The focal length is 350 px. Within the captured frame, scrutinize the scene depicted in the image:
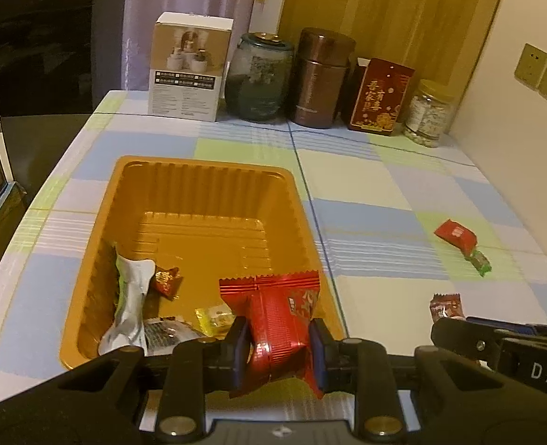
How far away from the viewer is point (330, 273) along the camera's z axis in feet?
1.335

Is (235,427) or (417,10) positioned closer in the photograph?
(235,427)

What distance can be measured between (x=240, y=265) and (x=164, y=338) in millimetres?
158

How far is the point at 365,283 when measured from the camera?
15.85 inches

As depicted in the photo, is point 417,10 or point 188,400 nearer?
point 188,400

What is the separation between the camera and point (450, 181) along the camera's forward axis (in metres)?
0.655

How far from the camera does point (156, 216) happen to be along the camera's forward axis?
0.418m

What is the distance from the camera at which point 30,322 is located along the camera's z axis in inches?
10.64

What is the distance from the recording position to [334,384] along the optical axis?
96 mm

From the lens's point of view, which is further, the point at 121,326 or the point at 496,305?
the point at 496,305

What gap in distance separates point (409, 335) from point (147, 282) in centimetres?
27.8

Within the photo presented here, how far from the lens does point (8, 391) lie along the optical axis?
21.4 centimetres

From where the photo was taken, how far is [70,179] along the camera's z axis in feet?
1.446

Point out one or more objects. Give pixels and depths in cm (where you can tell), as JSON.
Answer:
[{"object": "yellow candy", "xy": [215, 318], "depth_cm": 31.4}, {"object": "red snack packet", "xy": [281, 313], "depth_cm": 14.3}, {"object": "clear jar", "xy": [429, 111]}, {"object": "white box", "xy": [189, 67], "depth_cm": 56.4}, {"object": "brown canister", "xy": [320, 78], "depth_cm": 64.1}, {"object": "orange plastic tray", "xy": [195, 187], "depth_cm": 41.8}]

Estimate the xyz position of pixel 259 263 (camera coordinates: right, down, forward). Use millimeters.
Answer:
(-16, 46, 396)

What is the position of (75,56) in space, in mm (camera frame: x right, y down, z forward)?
(-470, -400, 676)

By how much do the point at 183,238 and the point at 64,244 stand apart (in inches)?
5.65

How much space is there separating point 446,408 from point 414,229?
47.8 cm
